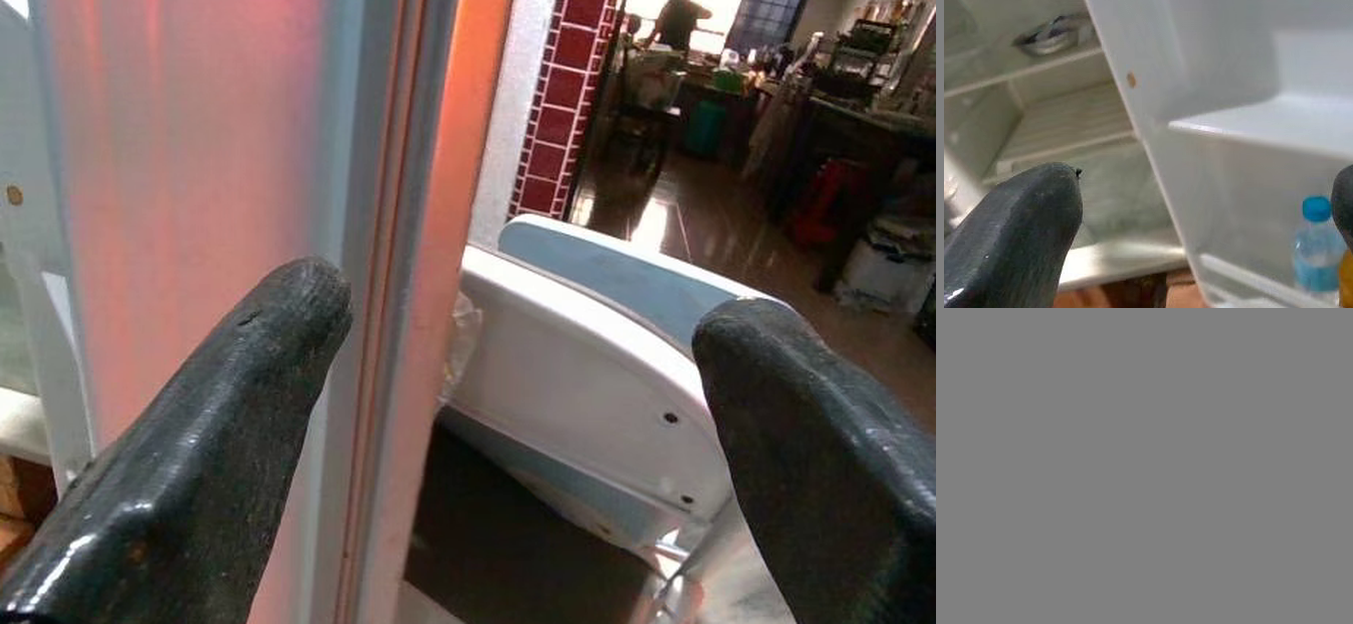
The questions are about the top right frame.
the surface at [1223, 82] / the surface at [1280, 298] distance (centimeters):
27.8
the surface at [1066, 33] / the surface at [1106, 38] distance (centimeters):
29.4
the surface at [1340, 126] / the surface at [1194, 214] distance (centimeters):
24.1
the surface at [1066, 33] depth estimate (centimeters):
66.4
